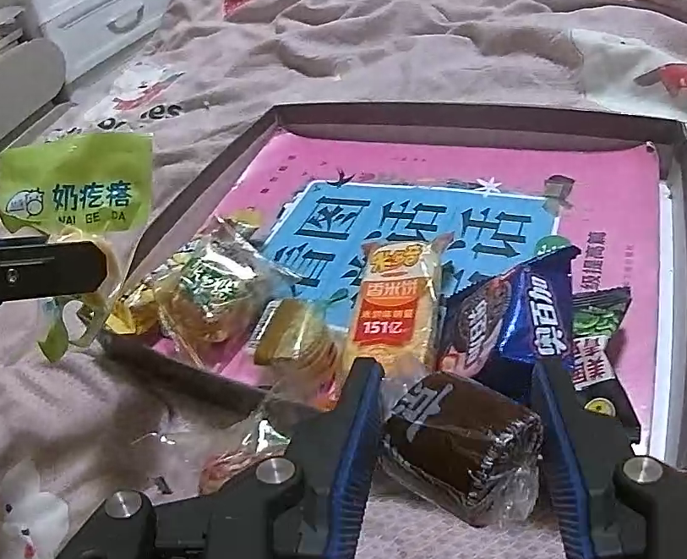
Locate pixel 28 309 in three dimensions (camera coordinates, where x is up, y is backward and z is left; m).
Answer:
(-0.027, -0.341, 0.242)

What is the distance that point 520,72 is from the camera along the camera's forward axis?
38.2 cm

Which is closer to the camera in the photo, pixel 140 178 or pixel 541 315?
pixel 541 315

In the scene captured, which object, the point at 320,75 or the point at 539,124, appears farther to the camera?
the point at 320,75

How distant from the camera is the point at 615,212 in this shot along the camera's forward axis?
25.1 centimetres

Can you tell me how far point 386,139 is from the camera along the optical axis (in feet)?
1.200

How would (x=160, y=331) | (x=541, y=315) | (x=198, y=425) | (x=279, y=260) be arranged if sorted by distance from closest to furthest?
(x=541, y=315)
(x=198, y=425)
(x=160, y=331)
(x=279, y=260)

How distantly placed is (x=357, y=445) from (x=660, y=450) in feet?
0.437

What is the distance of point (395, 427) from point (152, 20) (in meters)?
1.668

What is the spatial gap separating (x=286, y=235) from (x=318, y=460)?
0.781 ft

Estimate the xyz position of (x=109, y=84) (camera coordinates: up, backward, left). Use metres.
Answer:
(0.252, -0.630, 0.336)

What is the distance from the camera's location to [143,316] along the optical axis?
26.7 centimetres

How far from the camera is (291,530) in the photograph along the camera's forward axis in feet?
0.248

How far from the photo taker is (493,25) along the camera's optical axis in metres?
0.417

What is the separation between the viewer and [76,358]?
0.284m

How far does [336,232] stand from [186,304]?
10.1 centimetres

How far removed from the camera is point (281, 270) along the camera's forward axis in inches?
10.81

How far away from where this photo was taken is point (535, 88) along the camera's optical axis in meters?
0.370

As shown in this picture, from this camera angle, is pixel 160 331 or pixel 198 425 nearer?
pixel 198 425

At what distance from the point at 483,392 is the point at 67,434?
0.242 m

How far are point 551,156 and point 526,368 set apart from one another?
193 mm

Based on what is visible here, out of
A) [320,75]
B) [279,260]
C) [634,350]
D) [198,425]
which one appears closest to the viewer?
[634,350]

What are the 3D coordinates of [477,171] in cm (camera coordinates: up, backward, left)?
(6.8, -31.3, -8.3)
